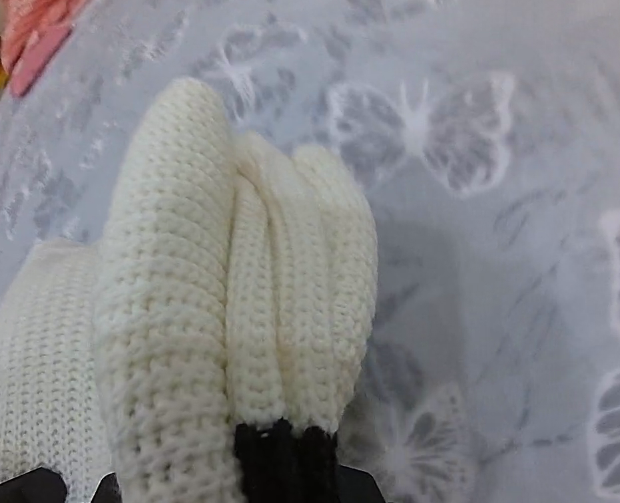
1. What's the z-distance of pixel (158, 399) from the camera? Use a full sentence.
In this image, the depth of pixel (158, 399) is roughly 7.0 centimeters.
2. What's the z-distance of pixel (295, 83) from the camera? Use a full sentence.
In this image, the depth of pixel (295, 83) is roughly 26.9 centimeters.
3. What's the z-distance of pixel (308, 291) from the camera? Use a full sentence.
In this image, the depth of pixel (308, 291) is roughly 10.2 centimeters.
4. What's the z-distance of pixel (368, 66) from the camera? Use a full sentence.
In this image, the depth of pixel (368, 66) is roughly 24.1 centimeters.
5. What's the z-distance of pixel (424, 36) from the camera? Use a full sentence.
In this image, the depth of pixel (424, 36) is roughly 22.9 centimeters.
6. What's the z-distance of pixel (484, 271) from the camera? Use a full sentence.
In this image, the depth of pixel (484, 271) is roughly 16.4 centimeters.
